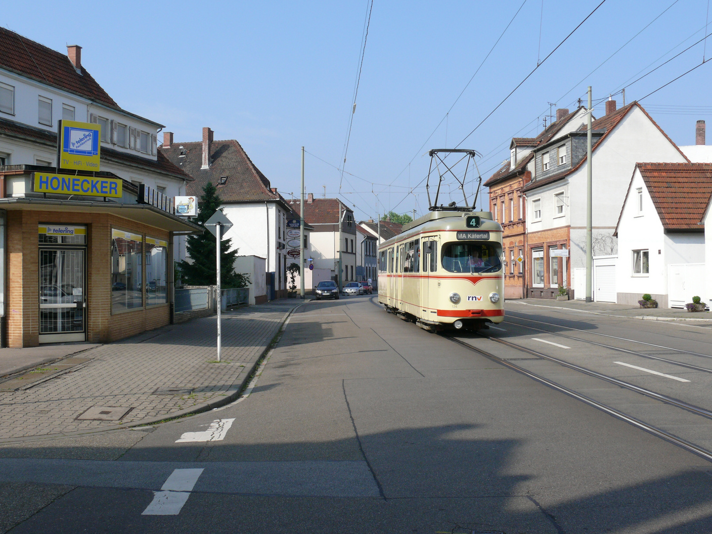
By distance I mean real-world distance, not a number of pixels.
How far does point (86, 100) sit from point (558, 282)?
2899cm

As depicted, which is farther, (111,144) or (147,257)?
(111,144)

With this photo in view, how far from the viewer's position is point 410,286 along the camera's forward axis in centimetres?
2003

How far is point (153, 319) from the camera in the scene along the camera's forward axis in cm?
1873

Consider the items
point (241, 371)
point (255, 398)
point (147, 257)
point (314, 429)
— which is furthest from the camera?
point (147, 257)

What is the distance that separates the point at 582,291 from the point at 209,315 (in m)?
21.0

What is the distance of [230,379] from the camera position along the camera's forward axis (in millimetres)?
10406

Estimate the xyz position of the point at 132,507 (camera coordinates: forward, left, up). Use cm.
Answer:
(455, 163, -175)

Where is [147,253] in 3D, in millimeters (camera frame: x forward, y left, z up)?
(18188, 6069, 396)

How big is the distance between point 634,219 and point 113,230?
24.7m

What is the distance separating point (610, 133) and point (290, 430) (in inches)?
1402

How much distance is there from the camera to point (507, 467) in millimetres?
5430

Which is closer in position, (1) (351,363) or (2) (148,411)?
(2) (148,411)

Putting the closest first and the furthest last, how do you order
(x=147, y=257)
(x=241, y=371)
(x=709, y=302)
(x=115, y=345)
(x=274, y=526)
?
1. (x=274, y=526)
2. (x=241, y=371)
3. (x=115, y=345)
4. (x=147, y=257)
5. (x=709, y=302)

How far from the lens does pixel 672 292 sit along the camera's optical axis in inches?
1057

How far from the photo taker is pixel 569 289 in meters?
37.2

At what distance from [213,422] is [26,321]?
8.38 meters

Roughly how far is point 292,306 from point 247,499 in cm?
3117

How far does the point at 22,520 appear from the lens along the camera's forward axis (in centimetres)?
427

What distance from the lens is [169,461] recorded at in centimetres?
591

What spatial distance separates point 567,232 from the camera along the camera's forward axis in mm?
38438

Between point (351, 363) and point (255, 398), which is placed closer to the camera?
point (255, 398)

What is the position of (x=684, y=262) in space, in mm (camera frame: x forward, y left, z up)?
(27766, -14606, 187)
